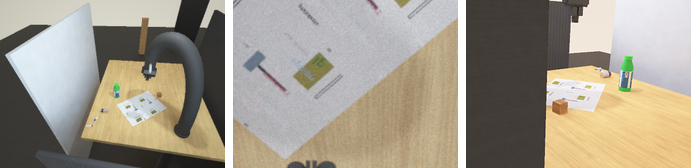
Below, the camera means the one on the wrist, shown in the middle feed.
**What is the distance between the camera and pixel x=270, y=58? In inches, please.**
about 13.9 inches

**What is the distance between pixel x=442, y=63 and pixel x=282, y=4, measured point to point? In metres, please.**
about 0.182 metres

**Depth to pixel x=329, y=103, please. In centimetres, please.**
about 38.2 centimetres

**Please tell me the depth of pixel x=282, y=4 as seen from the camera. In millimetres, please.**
about 332 millimetres

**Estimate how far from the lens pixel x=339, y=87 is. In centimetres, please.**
about 37.5 centimetres

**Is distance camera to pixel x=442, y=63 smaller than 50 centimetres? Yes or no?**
yes

